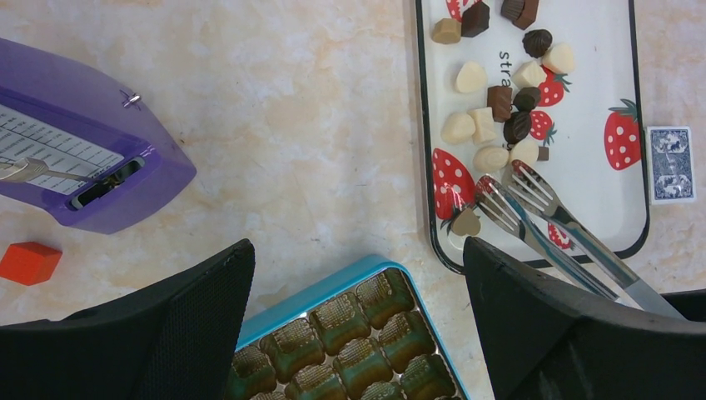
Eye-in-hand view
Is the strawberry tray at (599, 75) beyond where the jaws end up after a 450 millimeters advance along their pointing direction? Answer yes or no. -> No
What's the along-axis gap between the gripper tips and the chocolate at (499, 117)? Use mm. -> 221 millimeters
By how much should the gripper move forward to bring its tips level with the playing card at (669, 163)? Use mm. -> 215 millimeters
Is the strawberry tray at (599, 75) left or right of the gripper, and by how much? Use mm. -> 278 millimeters to the right
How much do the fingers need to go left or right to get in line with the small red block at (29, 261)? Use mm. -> 251 millimeters to the left
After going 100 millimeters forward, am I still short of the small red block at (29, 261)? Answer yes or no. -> No
